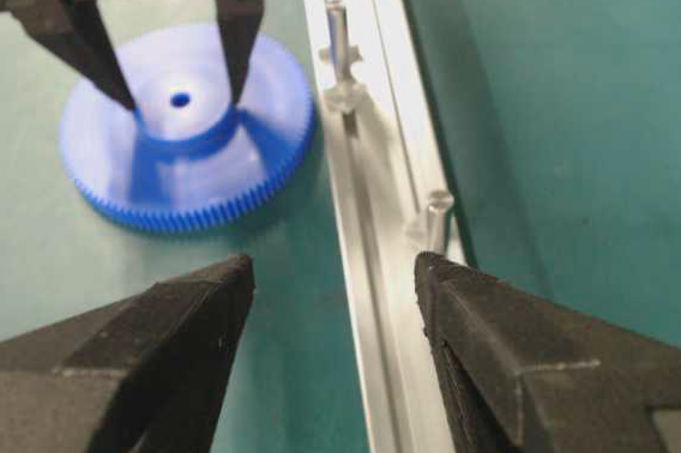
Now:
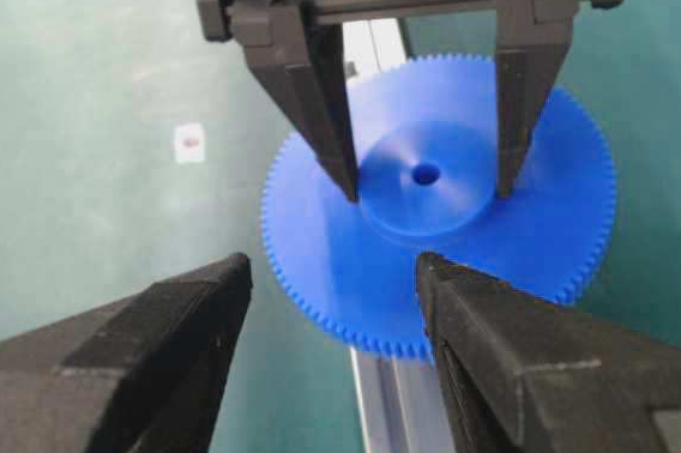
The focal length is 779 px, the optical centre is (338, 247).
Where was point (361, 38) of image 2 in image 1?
[363, 25]
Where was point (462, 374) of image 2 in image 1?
on the gripper
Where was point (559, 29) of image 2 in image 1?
moved
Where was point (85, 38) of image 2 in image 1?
hidden
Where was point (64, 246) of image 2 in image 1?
[63, 239]
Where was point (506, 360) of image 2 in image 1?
on the gripper
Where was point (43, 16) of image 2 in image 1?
out of view
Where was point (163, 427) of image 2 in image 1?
on the gripper
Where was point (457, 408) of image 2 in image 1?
on the gripper
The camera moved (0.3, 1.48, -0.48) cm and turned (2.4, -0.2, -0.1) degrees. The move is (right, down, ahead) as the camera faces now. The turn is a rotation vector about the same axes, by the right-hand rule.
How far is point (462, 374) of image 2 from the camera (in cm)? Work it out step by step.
Match in image 1: it moves with the camera, so can't triangulate
Depth by eye ≈ 13.6 cm
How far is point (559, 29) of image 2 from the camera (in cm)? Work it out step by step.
Match in image 1: it moved, so can't triangulate
Depth by eye ≈ 21.1 cm
